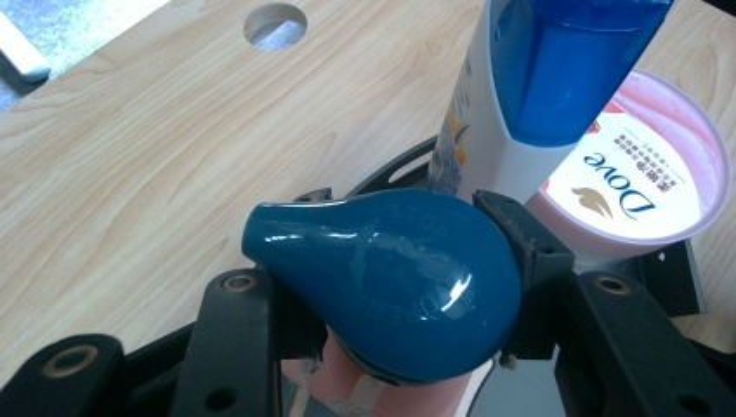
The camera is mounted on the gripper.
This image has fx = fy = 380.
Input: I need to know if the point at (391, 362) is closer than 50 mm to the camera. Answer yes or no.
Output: no
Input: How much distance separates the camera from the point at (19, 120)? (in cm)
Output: 26.2 cm
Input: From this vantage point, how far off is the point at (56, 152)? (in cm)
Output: 25.2 cm
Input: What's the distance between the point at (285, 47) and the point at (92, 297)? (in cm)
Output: 21.4 cm
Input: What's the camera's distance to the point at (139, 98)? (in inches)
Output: 10.6 in
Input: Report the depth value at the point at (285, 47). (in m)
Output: 0.290 m
